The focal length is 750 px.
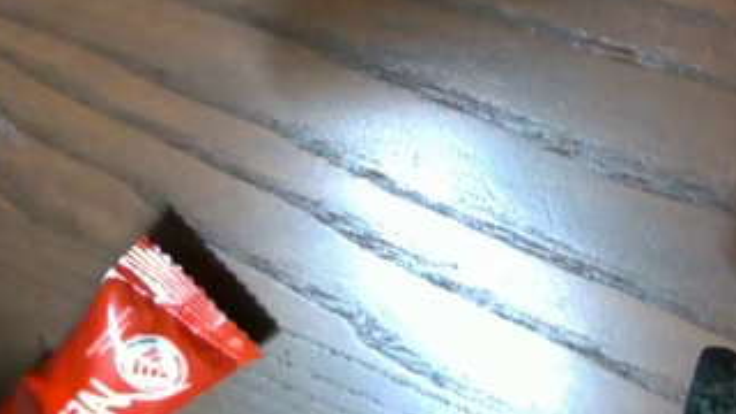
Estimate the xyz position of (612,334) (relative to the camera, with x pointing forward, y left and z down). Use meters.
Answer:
(0.124, -0.039, 0.020)

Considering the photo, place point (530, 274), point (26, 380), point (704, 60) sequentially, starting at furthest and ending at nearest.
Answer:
point (26, 380), point (530, 274), point (704, 60)

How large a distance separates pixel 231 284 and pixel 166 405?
33mm

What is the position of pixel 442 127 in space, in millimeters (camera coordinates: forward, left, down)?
(118, -12, -13)

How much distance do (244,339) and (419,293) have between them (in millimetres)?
40

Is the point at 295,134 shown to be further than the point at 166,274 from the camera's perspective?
No

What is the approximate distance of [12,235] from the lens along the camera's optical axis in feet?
0.56

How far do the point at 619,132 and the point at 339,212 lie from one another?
49 millimetres

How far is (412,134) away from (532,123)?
19 millimetres

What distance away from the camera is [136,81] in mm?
136

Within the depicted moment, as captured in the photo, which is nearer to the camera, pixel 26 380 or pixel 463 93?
pixel 463 93

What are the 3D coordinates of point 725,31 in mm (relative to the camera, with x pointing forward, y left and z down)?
(98, -46, -23)

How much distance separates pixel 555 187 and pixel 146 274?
0.08m

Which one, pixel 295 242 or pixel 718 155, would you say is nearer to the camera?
pixel 718 155

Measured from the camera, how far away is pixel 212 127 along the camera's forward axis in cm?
13.4

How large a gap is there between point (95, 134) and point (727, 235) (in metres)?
0.11

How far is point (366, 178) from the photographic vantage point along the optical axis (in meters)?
0.13

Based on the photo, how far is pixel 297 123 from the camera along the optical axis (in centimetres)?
12.7

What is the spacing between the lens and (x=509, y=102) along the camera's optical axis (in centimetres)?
11.3

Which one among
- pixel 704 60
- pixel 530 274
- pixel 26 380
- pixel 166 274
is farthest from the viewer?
pixel 26 380

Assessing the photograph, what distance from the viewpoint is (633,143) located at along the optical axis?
0.11m

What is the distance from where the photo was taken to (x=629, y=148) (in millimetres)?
109

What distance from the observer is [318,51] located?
0.12 meters
